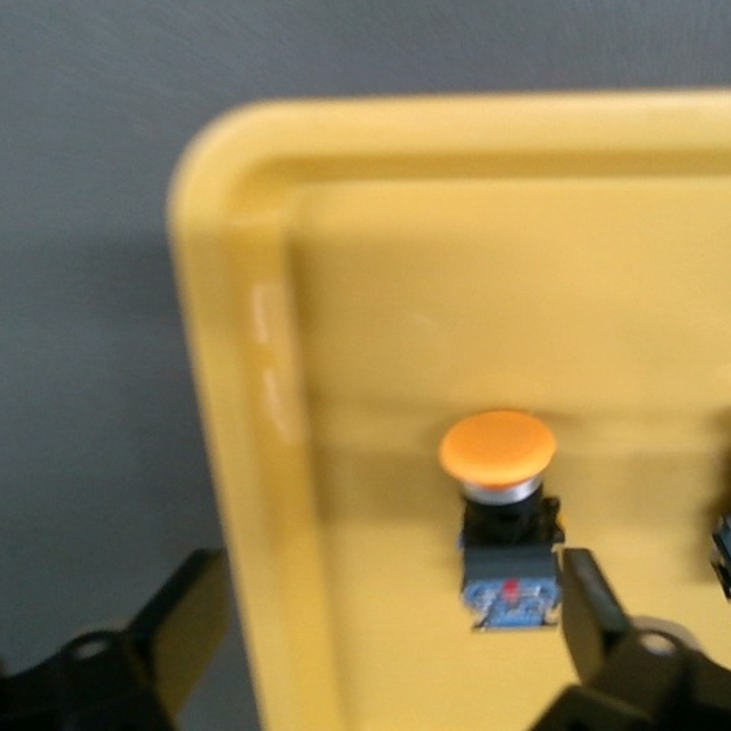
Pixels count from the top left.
Q: What's the 3D distance the yellow tray at (630,269) to the yellow button at (497,447)? Report lengths in cm. Format: JSON
A: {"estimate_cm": 7.3}
Q: How wide must the gripper open to fit around the yellow button at (497,447)? Report lengths in cm. Format: JSON
A: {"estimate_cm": 3.8}
Q: How far into the scene is the yellow tray, counting from the camera? Report lengths in cm. Format: JSON
A: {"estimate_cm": 19.7}
Q: What's the depth to the yellow button at (497,447)? Report lengths in cm. Format: JSON
A: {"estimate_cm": 20.0}
